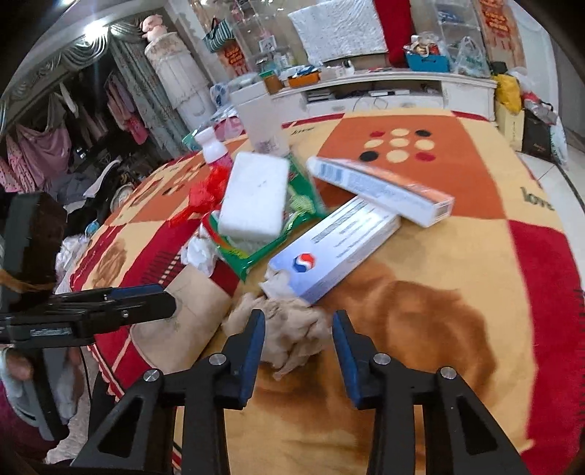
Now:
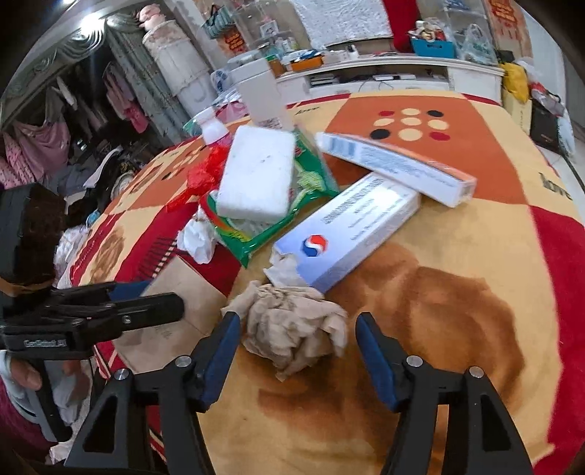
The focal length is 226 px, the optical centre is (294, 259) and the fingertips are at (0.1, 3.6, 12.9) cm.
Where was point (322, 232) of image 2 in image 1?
[311, 251]
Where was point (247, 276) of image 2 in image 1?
[244, 289]
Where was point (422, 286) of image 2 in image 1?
[400, 297]
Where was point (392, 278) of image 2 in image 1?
[372, 290]
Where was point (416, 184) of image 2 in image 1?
[396, 207]
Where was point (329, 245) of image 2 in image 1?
[316, 262]
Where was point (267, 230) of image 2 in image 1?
[263, 249]
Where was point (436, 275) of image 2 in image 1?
[412, 287]
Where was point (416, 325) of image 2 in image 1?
[393, 332]
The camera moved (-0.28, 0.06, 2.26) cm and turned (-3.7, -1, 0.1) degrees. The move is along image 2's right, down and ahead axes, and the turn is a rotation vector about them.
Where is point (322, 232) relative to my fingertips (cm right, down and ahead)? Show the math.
Match in image 1: (311, 251)
Lens distortion: small
With the camera's turn undone = (311, 251) rotated by (3.7, 1, -0.1) degrees = (315, 236)
Disparity in x = 315 - 322 = -7 px, too small to triangulate
Depth: about 15.6 cm
Right of the camera = (x - centre x) * depth / focal length = (322 - 294) * 15.6 / 226 = 1.9 cm
Down from the camera = (y - centre y) * depth / focal length = (232 - 259) * 15.6 / 226 = -1.9 cm
Offset = (right, down, depth) - fingertips = (1.9, -1.9, 15.6) - (0.1, 3.6, 12.9) = (1.8, -5.5, 2.7) cm
Between the fingers? no
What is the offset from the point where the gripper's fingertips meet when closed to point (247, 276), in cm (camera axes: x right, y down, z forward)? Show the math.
Match in image 1: (244, 289)
Lens distortion: small
With the camera's turn undone = (244, 289) rotated by (3.7, 1, -0.1) degrees = (248, 274)
Disparity in y = 274 - 276 = -2 px, too small to triangulate
Depth: about 18.6 cm
Right of the camera = (x - centre x) * depth / focal length = (247 - 294) * 18.6 / 226 = -3.9 cm
Down from the camera = (y - centre y) * depth / focal length = (276 - 259) * 18.6 / 226 = 1.4 cm
Offset = (right, down, depth) - fingertips = (-3.9, 1.4, 18.6) - (0.1, 3.6, 12.9) = (-4.0, -2.2, 5.7) cm
Between the fingers? no
